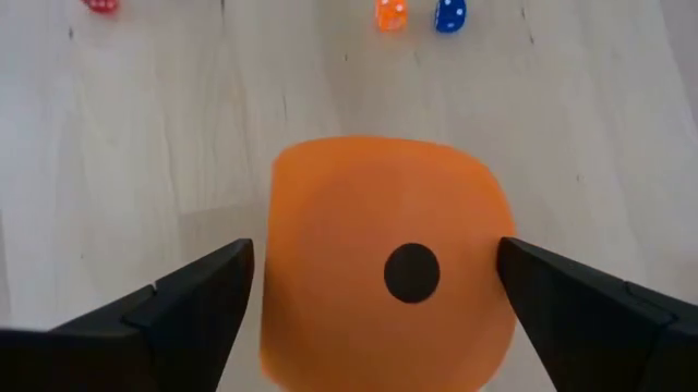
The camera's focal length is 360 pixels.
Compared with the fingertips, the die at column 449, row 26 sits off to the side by 4.2 centimeters to the right.
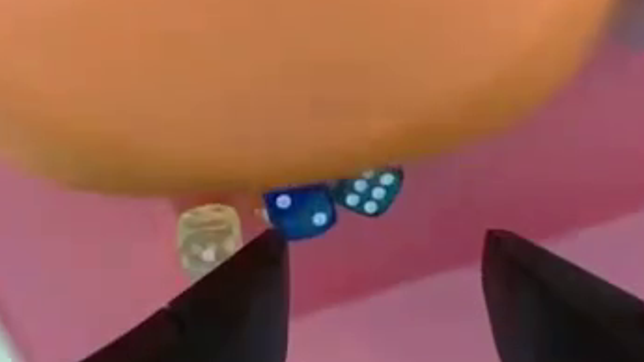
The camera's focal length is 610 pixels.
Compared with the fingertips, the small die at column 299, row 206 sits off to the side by 1.8 centimeters to the left.
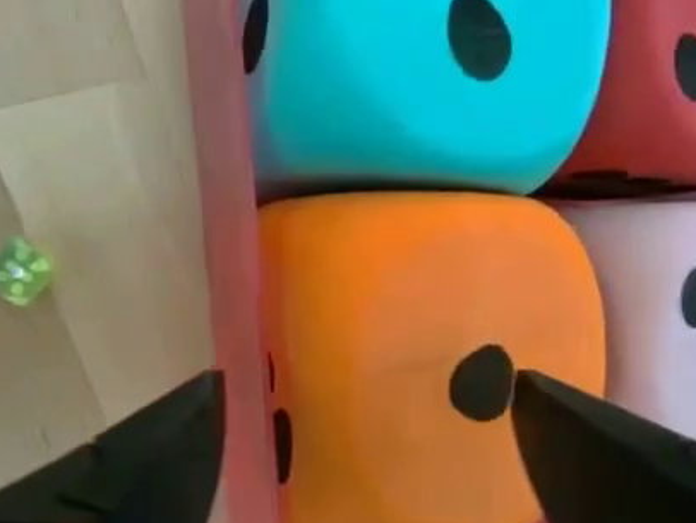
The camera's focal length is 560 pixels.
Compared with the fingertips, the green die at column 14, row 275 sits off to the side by 9.2 centimeters to the left.
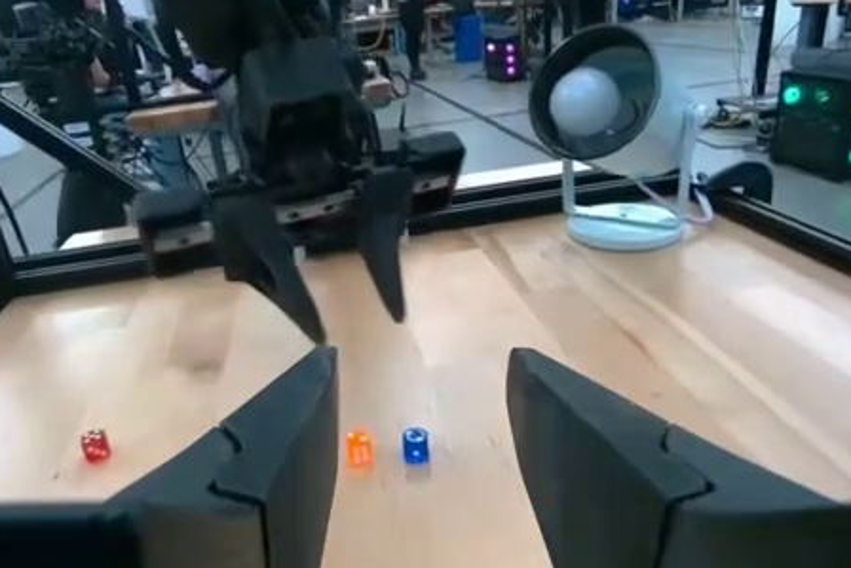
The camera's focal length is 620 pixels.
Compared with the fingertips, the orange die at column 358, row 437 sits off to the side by 2.0 centimeters to the left.
